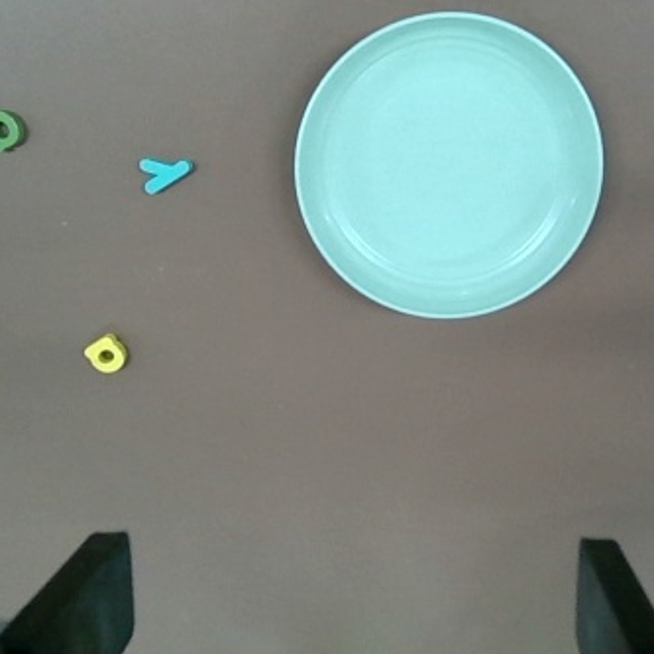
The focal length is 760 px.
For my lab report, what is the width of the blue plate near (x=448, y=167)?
roughly 7.8 inches
